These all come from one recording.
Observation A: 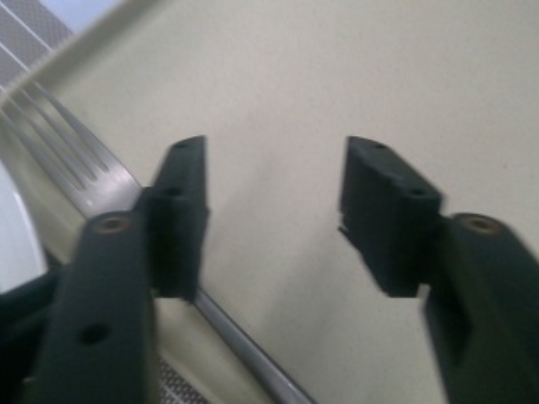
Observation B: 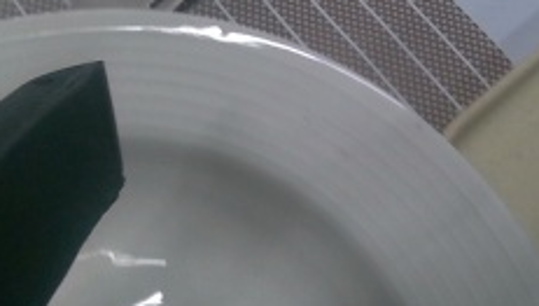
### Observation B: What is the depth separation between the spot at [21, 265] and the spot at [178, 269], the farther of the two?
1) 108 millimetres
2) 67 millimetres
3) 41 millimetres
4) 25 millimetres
2

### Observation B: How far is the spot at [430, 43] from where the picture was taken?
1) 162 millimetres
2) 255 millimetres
1

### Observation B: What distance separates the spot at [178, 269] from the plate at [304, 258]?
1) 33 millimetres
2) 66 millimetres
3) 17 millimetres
1

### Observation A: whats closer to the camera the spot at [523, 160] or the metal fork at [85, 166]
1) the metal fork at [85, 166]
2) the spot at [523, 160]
1

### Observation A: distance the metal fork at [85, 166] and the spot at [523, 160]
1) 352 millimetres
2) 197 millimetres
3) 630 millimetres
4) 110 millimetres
2

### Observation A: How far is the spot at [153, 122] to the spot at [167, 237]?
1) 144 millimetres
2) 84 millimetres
2

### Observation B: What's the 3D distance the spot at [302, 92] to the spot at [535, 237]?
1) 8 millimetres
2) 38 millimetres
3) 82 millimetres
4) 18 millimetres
3

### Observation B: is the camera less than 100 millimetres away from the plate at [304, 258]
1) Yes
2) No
2

